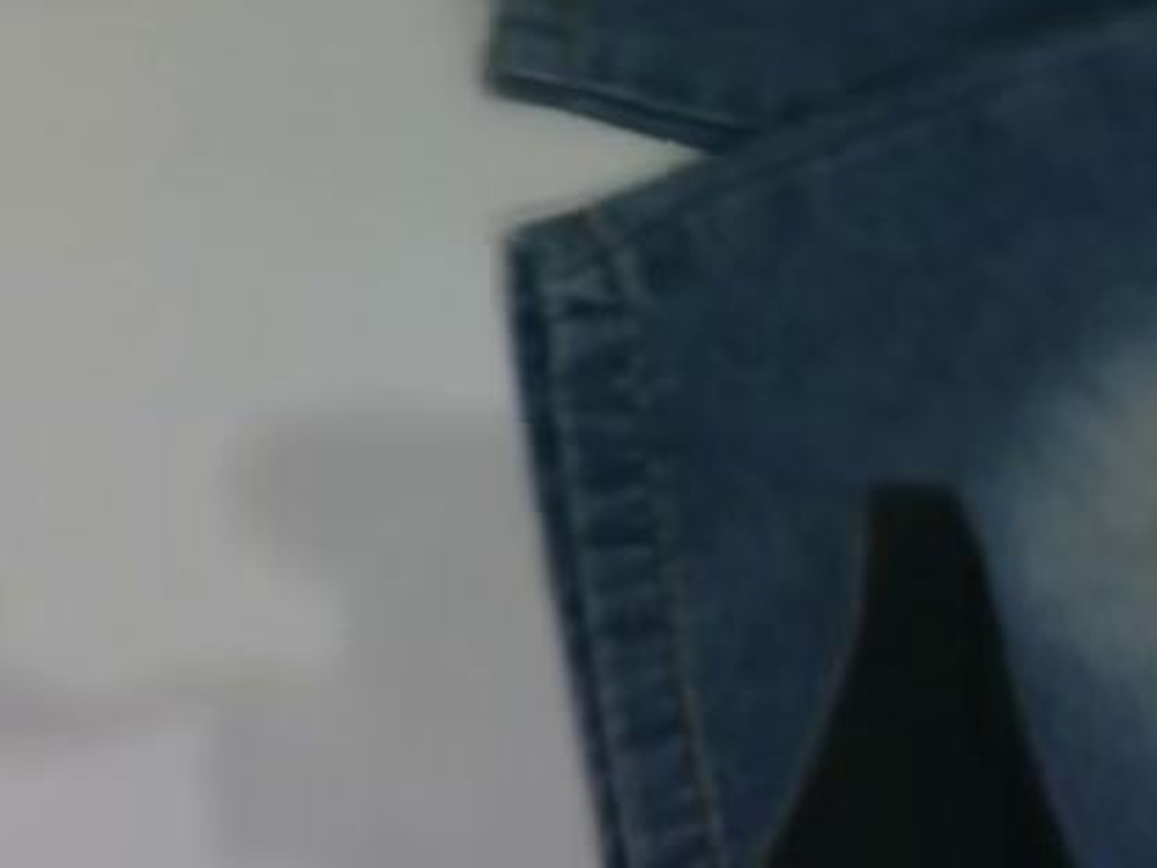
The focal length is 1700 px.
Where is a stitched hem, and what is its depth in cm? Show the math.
Pixel: (607, 541)
Edge pixels: (551, 558), (669, 538)
Span in pixels = sqrt((669 - 551)^2 + (558 - 538)^2) = 120 px
Actual span: about 2.1 cm
Depth = focal length * actual span / span in pixels = 1700 * 2.1 / 120 = 29.8 cm
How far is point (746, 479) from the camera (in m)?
0.298
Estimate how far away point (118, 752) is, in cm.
27.6
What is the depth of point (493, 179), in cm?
30.8
